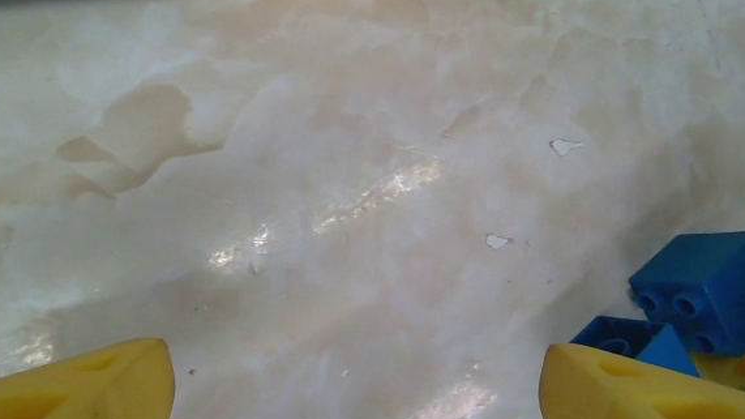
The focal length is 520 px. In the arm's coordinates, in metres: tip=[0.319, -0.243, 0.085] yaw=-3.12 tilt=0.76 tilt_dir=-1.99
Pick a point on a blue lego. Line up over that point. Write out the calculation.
Blue lego: pixel (710, 286)
Going straight down, the gripper lands at: (269, 337)
Gap right in the image ≈ 0.152 m
Gap up in the image ≈ 0.017 m
Image right, in the arm's axes = (cos(yaw), sin(yaw)) = (cos(-3.12), sin(-3.12)) = (-1.000, -0.022)
Image up, in the arm's axes = (-sin(yaw), cos(yaw)) = (0.022, -1.000)
Move = gap right × image right + gap up × image up = 0.152 × (-1.000, -0.022) + 0.017 × (0.022, -1.000) = (-0.152, -0.020) m
Goal = tip + move = (0.319, -0.243) + (-0.152, -0.020) = (0.167, -0.263) m
Distance to move = √((-0.152)² + (-0.020)²) = 0.153 m
Lined up before moving (within 0.02 m)? 0.153 ≥ 0.02, so no
